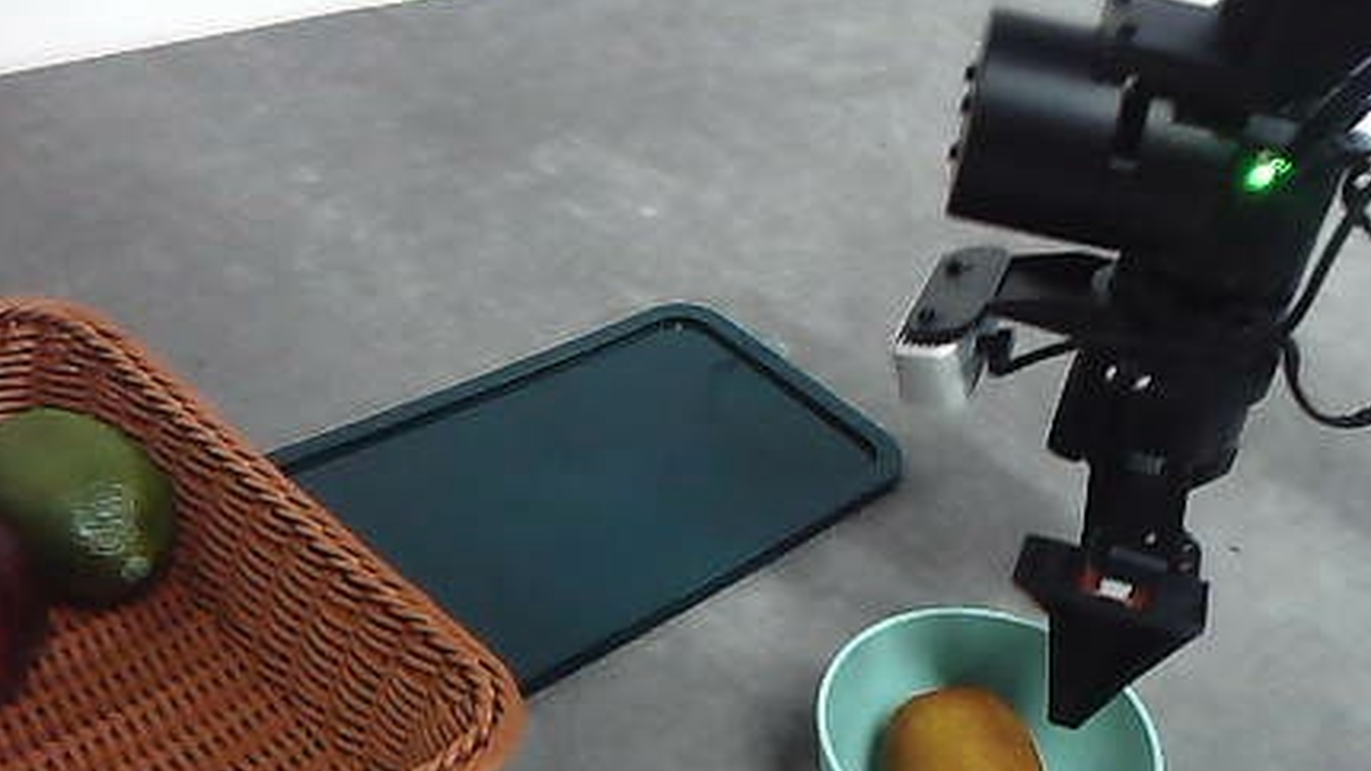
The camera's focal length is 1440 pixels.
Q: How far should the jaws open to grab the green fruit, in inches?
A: 1.9
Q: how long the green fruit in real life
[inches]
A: 2.9
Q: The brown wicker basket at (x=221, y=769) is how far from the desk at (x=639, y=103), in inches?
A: 22.0
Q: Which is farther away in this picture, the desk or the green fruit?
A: desk
